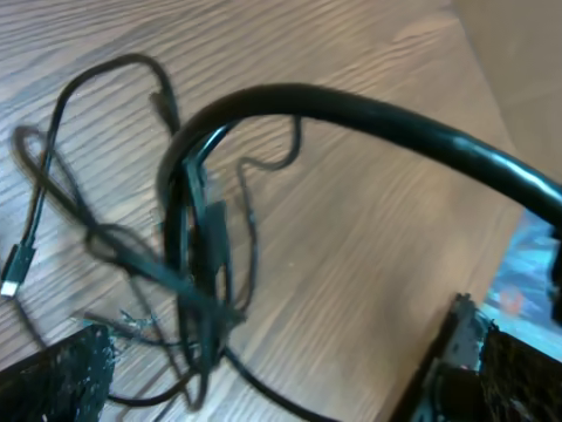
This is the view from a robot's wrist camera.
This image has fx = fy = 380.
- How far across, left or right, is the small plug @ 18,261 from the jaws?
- For the small plug @ 18,261: 7.4 in to the left.
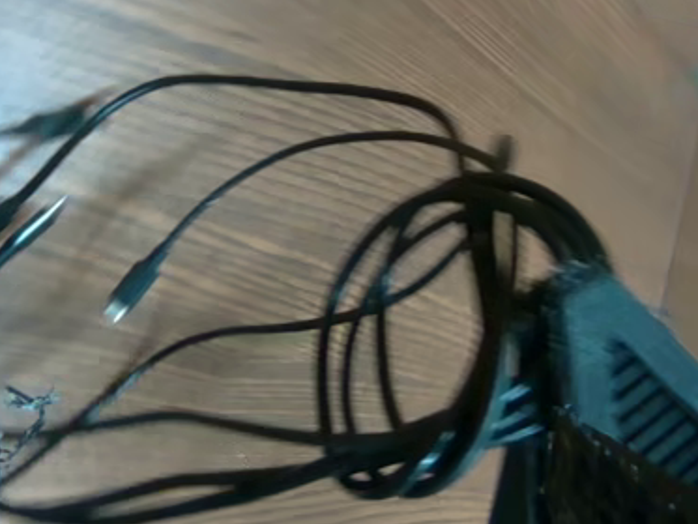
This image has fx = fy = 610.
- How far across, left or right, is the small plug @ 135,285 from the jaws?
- For the small plug @ 135,285: 3.2 in to the left.
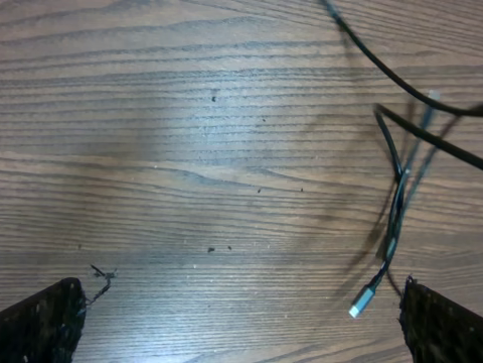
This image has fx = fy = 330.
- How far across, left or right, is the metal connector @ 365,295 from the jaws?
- For the metal connector @ 365,295: 4.5 in to the right.
